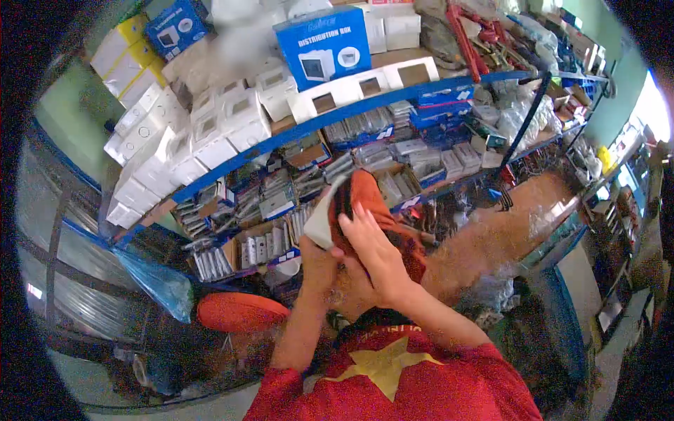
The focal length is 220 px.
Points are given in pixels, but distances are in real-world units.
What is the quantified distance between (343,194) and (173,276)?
2.551ft

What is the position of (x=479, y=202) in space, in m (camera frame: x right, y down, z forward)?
(0.889, -0.055, 1.269)

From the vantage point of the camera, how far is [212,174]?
36.4 cm

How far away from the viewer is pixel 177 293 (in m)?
0.563

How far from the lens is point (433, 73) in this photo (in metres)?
0.352

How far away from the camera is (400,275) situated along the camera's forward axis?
0.891 feet

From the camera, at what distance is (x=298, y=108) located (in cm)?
34.9

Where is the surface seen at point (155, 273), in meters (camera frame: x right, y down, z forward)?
(-0.690, 0.227, 0.515)

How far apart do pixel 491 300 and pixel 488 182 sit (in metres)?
0.828

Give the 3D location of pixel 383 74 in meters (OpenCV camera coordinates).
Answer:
(0.067, -0.259, 0.347)

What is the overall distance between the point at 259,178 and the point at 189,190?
1.725ft

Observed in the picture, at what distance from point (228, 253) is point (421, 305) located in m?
0.779

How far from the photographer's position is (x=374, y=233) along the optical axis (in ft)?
0.896

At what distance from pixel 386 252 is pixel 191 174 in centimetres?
38.0

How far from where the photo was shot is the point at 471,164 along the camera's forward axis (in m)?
0.791

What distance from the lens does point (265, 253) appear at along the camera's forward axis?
2.724 feet

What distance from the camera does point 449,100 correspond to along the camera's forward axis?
79.5cm
